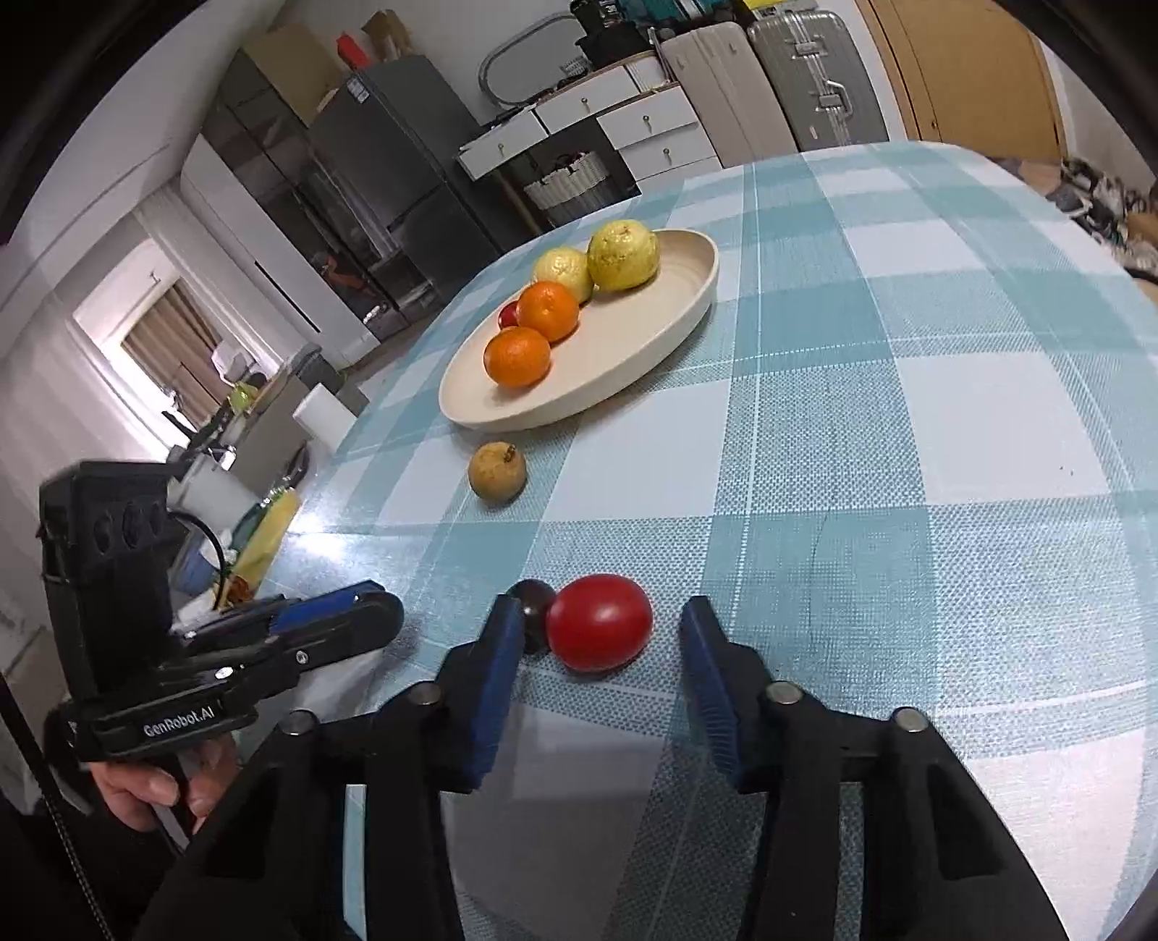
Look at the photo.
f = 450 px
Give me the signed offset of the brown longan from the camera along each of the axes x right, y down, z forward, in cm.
[-4.4, -1.2, 19.1]
